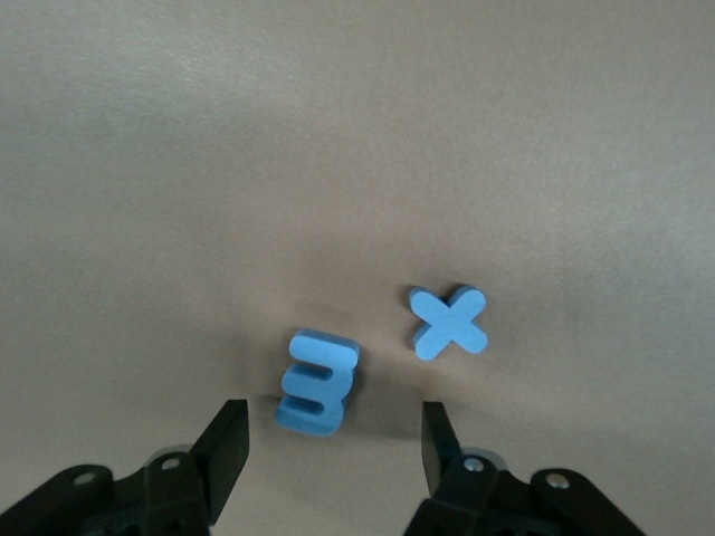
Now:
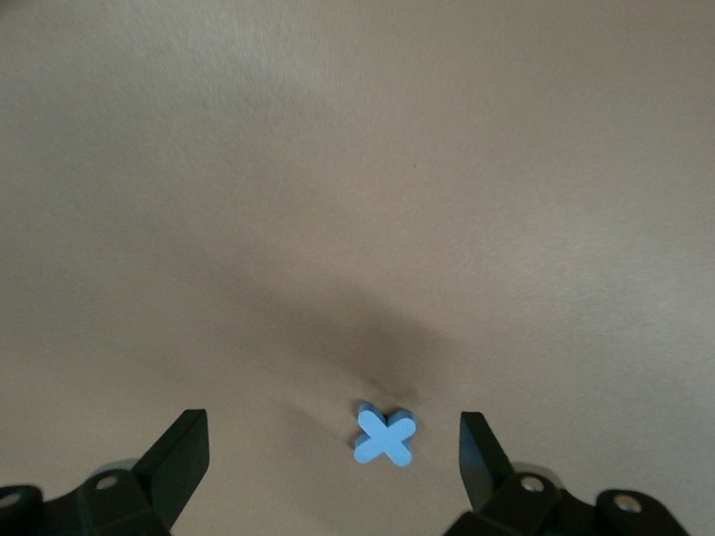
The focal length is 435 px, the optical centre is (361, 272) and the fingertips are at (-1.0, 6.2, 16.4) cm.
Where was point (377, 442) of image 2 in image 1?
[441, 330]
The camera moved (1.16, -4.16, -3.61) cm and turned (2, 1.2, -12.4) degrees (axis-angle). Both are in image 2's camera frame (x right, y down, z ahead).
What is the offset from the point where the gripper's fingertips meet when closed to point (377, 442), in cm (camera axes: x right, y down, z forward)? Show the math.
Match in image 1: (441, 330)
Lens distortion: small
Corrected for the turn = (441, 330) rotated by (-2, -1.2, 12.4) degrees = (416, 360)
Parallax in y = 360 - 442 = -82 px
Pixels from centre = 360 - 272 = 88 px
Depth = (focal length · move down - pixels from centre · move ahead) / parallax = (435 · (-4.16) - 88 · (-3.61)) / (-82) = (-1809.6 - (-317.68)) / (-82) = -1491.92 / (-82) = 18.2 cm
Right of the camera = (x - centre x) · depth / focal length = (377 - 361) · 18.2 / 435 = 0.7 cm
Down from the camera = (y - centre y) · depth / focal length = (442 - 272) · 18.2 / 435 = 7.1 cm
From the fingertips = (right, down, depth) - fingertips = (0.7, 7.1, 18.2) - (-1.0, 6.2, 16.4) = (1.7, 0.9, 1.8) cm
Between the fingers? no
